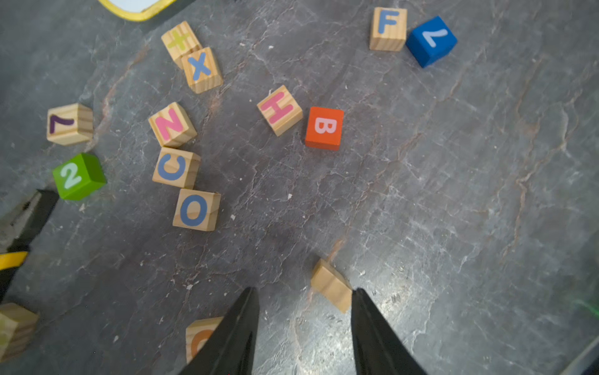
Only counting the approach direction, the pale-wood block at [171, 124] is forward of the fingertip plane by 0.127 meters.
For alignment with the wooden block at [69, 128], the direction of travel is left.
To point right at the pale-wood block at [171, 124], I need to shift 0.117 meters left and 0.047 meters up.
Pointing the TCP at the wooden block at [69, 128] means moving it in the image up.
